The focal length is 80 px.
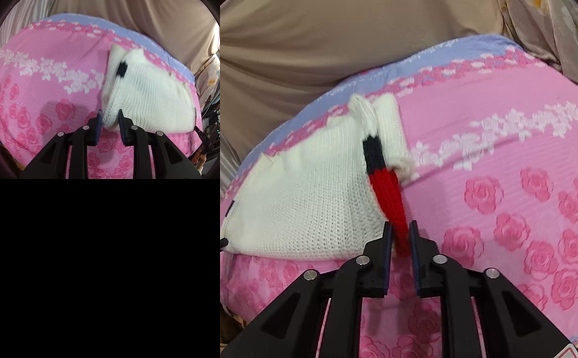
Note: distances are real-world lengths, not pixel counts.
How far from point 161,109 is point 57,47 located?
323 millimetres

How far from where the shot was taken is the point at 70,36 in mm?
236

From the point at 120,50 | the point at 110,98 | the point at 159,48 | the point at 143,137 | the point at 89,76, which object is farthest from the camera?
the point at 159,48

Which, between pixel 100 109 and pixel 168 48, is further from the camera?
pixel 168 48

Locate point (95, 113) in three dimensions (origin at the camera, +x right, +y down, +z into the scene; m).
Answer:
(-0.025, 0.041, 0.139)

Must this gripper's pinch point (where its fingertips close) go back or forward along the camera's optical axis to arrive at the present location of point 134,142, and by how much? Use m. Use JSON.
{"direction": "back", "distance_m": 0.068}

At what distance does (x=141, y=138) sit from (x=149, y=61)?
0.330 metres

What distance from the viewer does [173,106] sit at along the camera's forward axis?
192mm

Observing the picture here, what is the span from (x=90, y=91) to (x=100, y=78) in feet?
0.137

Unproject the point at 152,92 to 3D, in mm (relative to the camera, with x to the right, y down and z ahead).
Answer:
(103, 6, 184)

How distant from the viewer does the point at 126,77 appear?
0.168 metres

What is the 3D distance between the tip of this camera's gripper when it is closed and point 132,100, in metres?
0.051

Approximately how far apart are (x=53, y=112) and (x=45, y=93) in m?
0.040

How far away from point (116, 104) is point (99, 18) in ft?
1.750

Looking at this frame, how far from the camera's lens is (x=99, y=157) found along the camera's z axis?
98 millimetres

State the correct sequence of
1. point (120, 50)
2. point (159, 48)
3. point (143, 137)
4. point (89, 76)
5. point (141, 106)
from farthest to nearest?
1. point (159, 48)
2. point (120, 50)
3. point (89, 76)
4. point (141, 106)
5. point (143, 137)

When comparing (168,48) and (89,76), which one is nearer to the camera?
(89,76)

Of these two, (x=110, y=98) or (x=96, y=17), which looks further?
(x=96, y=17)

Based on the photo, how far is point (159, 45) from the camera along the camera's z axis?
0.547 meters

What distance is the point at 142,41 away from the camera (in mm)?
418

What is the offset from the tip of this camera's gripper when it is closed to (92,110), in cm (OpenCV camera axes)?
(-3.0, 0.1, 1.1)

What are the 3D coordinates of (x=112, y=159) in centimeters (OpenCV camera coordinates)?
(0.4, 11.2, 10.1)

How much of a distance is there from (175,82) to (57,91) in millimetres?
381

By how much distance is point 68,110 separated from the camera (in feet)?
0.410

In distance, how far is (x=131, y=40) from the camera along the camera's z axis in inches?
15.05

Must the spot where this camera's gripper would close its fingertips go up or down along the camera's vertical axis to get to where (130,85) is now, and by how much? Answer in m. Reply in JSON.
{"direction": "up", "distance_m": 0.042}

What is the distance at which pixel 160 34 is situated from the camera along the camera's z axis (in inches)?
17.57
